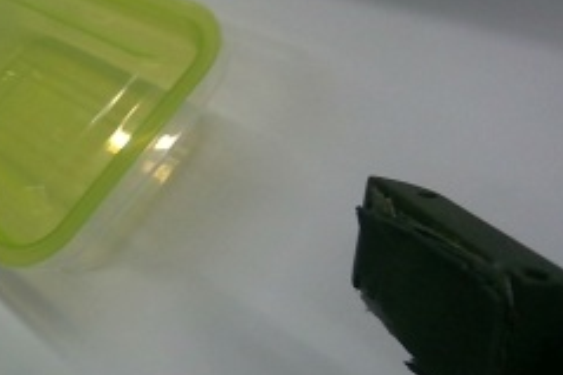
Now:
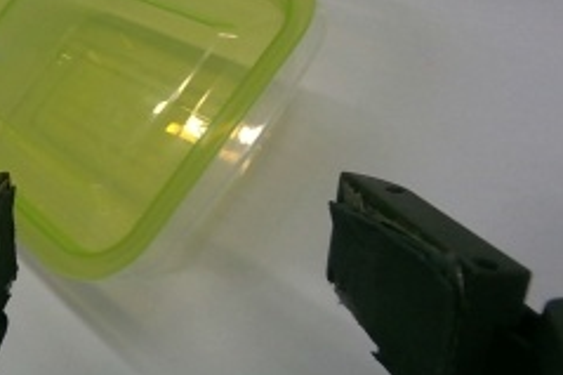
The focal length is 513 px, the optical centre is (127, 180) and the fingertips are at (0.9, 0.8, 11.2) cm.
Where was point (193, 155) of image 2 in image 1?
[114, 162]
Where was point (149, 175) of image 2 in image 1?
[76, 180]
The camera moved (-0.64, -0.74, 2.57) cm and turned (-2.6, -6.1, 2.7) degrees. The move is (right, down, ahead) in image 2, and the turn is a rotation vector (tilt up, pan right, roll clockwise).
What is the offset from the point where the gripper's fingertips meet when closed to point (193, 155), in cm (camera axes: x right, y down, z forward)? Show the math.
Match in image 1: (114, 162)
Lens distortion: small
With the camera's turn undone = (114, 162) rotated by (2.6, 6.1, -2.7) degrees = (167, 138)
Disparity in x = 167 - 193 = -26 px
Pixels from centre = 167 - 127 = 40 px
Depth = (focal length · move right - pixels from centre · move ahead) / disparity = (513 · (-0.64) - 40 · 2.57) / (-26) = (-328.32 - 102.8) / (-26) = -431.12 / (-26) = 16.6 cm
Right of the camera = (x - centre x) · depth / focal length = (193 - 127) · 16.6 / 513 = 2.1 cm
Down from the camera = (y - centre y) · depth / focal length = (155 - 180) · 16.6 / 513 = -0.8 cm
From the fingertips = (right, down, depth) - fingertips = (2.1, -0.8, 16.6) - (0.9, 0.8, 11.2) = (1.2, -1.6, 5.4) cm
Between the fingers? no
